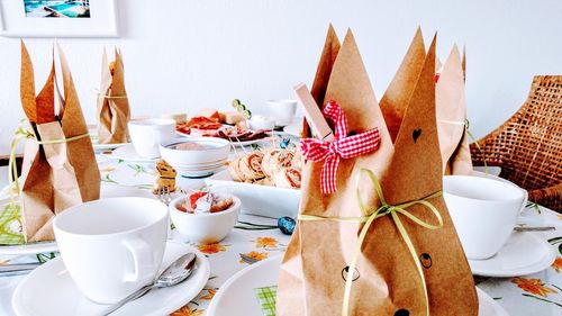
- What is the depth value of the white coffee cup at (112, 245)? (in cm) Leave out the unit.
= 44.6
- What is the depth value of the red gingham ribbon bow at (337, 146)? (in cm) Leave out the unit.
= 38.5
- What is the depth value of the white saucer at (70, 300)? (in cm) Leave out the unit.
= 46.2
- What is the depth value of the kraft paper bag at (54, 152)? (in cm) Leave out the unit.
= 59.3
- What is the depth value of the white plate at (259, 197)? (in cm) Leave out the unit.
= 64.6
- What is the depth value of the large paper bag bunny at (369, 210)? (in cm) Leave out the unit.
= 39.5
